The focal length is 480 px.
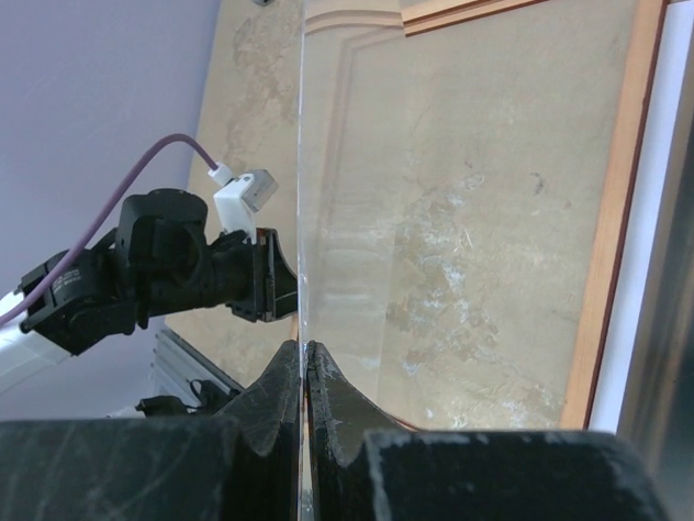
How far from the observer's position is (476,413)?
1.391 ft

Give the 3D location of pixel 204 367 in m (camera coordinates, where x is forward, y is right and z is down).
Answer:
(0.757, -0.232, 0.174)

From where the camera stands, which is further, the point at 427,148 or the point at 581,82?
the point at 427,148

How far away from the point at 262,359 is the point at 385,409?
8.60 inches

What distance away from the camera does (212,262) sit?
45.3 cm

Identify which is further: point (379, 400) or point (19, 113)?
point (19, 113)

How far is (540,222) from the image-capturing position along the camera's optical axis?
0.399 meters

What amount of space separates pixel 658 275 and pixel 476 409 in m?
0.178

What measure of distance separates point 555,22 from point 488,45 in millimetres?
59

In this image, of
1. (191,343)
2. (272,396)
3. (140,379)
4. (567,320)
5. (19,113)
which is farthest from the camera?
(140,379)

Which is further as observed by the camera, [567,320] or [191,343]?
[191,343]

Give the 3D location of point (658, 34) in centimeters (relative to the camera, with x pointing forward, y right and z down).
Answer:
(35.2, 21.9, -15.9)

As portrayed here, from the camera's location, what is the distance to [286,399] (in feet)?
0.302

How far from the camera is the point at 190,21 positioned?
31.34 inches

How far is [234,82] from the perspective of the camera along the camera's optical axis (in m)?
0.754

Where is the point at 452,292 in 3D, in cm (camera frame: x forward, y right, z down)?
(45.0, 9.7, 3.0)

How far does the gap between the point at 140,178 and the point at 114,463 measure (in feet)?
2.792

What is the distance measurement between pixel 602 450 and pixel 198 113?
902 millimetres

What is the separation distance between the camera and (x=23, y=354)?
0.379 meters

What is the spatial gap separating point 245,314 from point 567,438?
0.487m

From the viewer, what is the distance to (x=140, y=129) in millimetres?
778

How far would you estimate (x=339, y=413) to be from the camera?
0.281 feet

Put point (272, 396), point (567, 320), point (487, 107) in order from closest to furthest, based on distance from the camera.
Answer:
point (272, 396) → point (567, 320) → point (487, 107)
